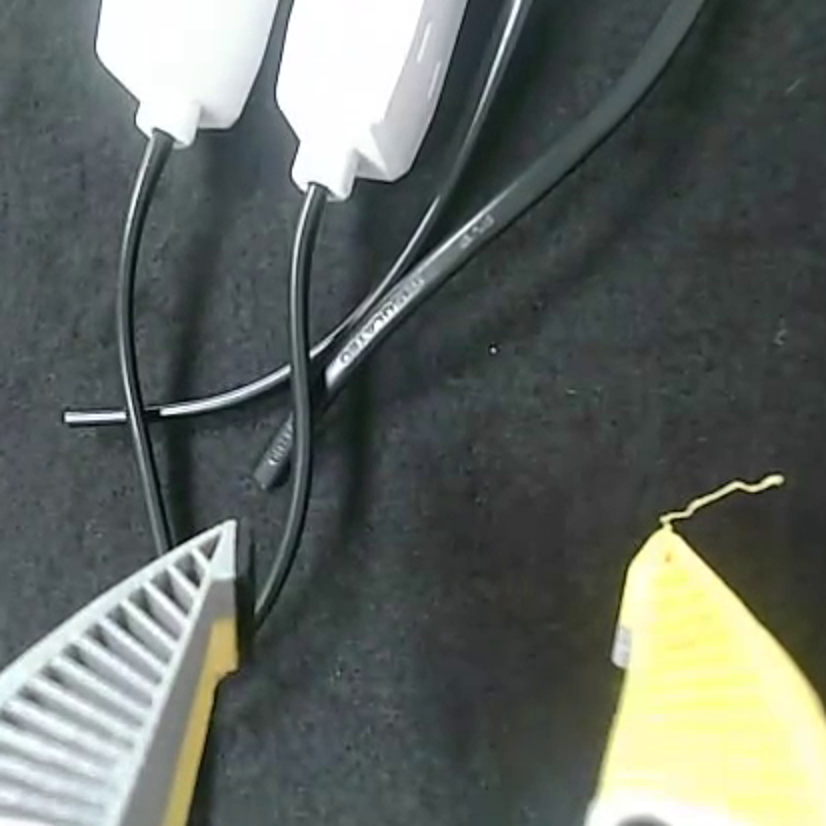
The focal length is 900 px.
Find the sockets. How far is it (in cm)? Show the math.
Pixel: (197, 25)
Edge pixels: (101, 5), (266, 49)
Apparent span = sqrt((266 - 101)^2 + (49 - 5)^2) = 171 px
Real span: about 3.3 cm
Distance = focal length * real span / apparent span = 900 * 3.3 / 171 = 17.4 cm
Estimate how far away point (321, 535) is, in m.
0.17
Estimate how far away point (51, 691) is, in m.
0.09
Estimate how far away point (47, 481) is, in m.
0.19
